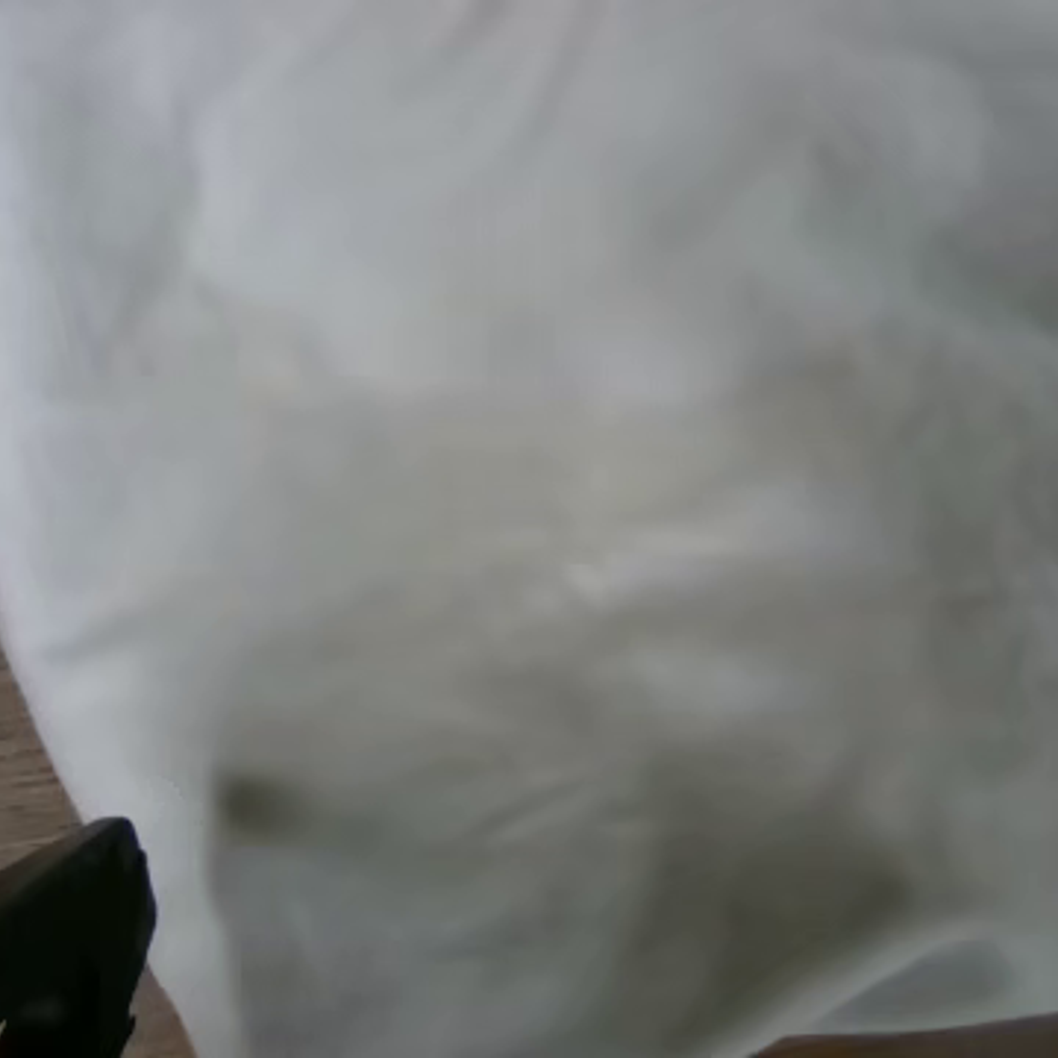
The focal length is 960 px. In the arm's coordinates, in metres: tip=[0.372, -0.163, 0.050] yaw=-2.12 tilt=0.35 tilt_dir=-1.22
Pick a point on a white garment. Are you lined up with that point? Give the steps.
White garment: at (692, 442)
Going straight down, the gripper lands at: (528, 675)
Gap right in the picture ≈ 0.027 m
Gap up in the picture ≈ 0.036 m
Picture right, in the arm's axes = (cos(yaw), sin(yaw)) = (cos(-2.12), sin(-2.12)) = (-0.522, -0.853)
Picture up, in the arm's axes = (-sin(yaw), cos(yaw)) = (0.853, -0.522)
Move = gap right × picture right + gap up × picture up = 0.027 × (-0.522, -0.853) + 0.036 × (0.853, -0.522) = (0.017, -0.042) m
New position = tip + move = (0.372, -0.163) + (0.017, -0.042) = (0.389, -0.205) m
Length of the move = √(0.017² + (-0.042)²) = 0.045 m
Lined up (within 0.02 m)? 0.045 ≥ 0.02, so no
